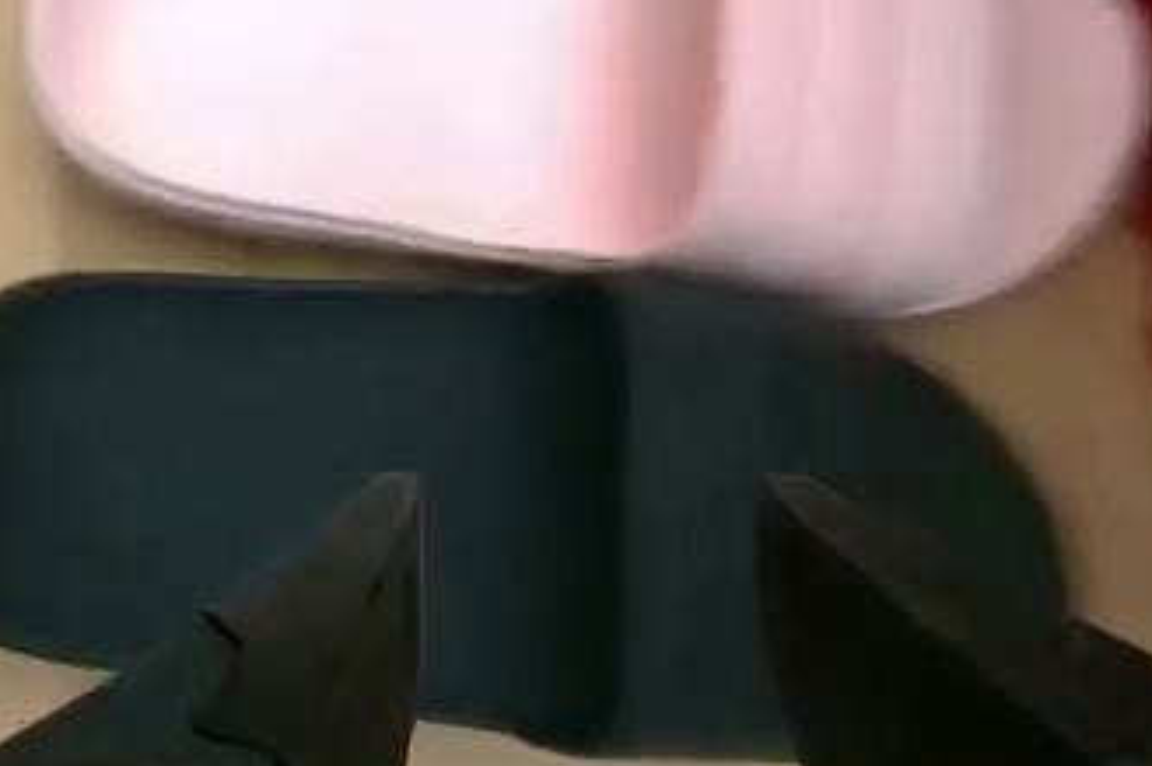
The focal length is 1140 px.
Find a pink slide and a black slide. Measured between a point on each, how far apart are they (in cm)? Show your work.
Pink slide: pixel (719, 68), depth ≈ 21.3 cm
Black slide: pixel (159, 410), depth ≈ 21.5 cm
Offset across the image ≈ 12.4 cm
Depth offset = 21.5 - 21.3 = 0.2 cm
Straight-line distance = √(offset across the image² + depth offset²) = √(12.4² + 0.2²) = 12.4 cm
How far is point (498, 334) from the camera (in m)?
0.227
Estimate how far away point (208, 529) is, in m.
0.212
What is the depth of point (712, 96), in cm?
21.4
